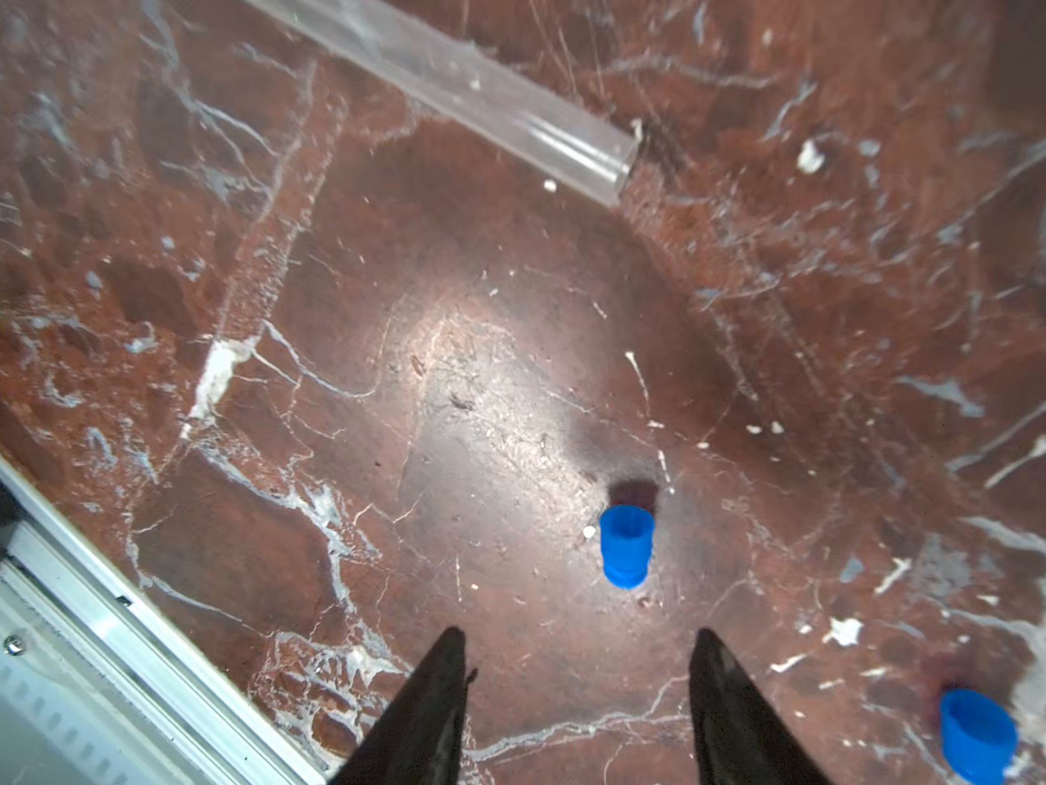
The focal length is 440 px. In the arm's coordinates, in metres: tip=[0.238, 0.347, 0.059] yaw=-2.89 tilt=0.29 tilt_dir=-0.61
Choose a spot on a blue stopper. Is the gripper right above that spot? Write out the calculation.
Blue stopper: at (625, 521)
Going straight down, the gripper lands at: (601, 547)
Offset right in the picture ≈ 0.007 m
Offset up in the picture ≈ 0.007 m
Picture right, in the arm's axes = (cos(yaw), sin(yaw)) = (cos(-2.89), sin(-2.89)) = (-0.969, -0.249)
Picture up, in the arm's axes = (-sin(yaw), cos(yaw)) = (0.249, -0.969)
Move = offset right * picture right + offset up * picture up = 0.007 * (-0.969, -0.249) + 0.007 * (0.249, -0.969) = (-0.005, -0.009) m
New position = tip + move = (0.238, 0.347) + (-0.005, -0.009) = (0.233, 0.338) m
Length of the move = sqrt((-0.005)^2 + (-0.009)^2) = 0.010 m
Lined up (within 0.02 m)? 0.010 < 0.02, so yes
